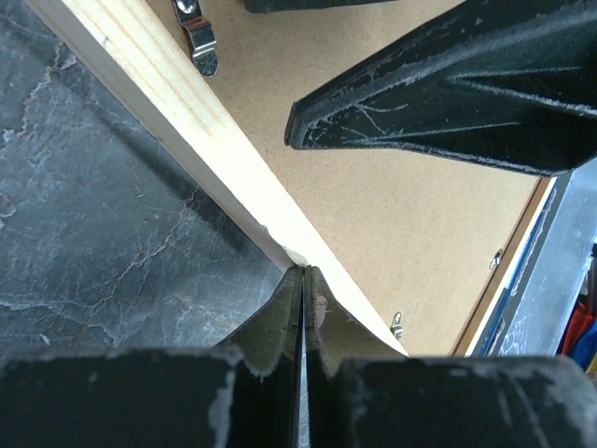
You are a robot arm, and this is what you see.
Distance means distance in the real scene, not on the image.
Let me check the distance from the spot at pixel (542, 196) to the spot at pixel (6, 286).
About 39.6 centimeters
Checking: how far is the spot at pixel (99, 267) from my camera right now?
About 11.5 centimeters
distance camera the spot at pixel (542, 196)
About 36.1 centimeters
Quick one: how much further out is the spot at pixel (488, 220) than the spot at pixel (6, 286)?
About 20.1 centimeters
